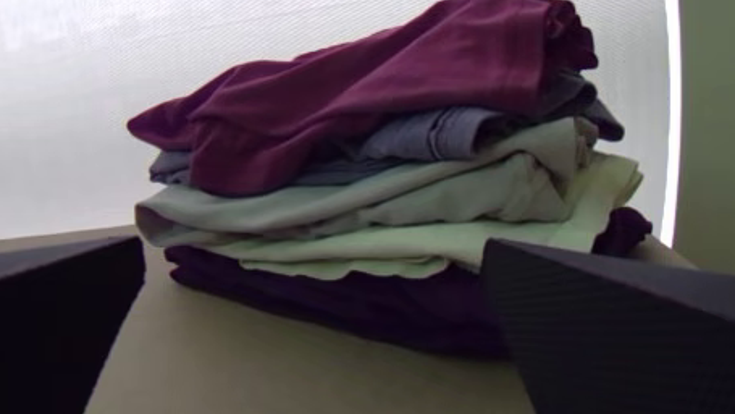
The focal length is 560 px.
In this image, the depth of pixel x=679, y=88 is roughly 68.9 centimeters.
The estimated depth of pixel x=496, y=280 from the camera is 10.6 centimeters.
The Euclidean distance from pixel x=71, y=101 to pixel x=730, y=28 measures 82.3 centimeters.
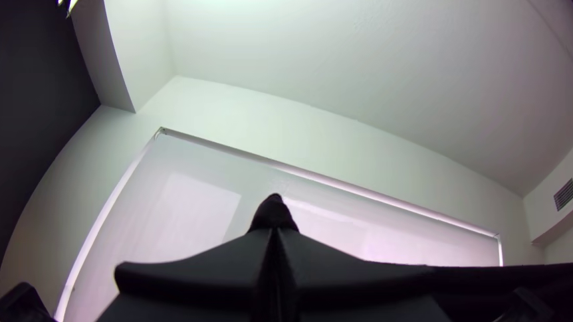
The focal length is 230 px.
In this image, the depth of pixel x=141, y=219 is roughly 68.9 centimeters.
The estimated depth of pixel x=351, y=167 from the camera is 91.2 centimeters.
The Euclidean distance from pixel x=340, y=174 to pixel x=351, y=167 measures 6.8 centimeters.
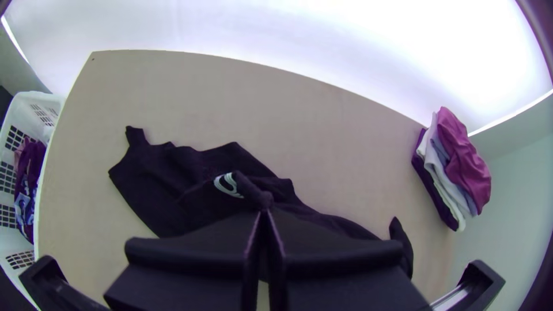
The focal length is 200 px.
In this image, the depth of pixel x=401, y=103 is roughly 48.9 centimeters.
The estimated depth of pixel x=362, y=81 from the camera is 44.7 centimeters.
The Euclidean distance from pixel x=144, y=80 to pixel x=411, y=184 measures 65.4 centimeters.
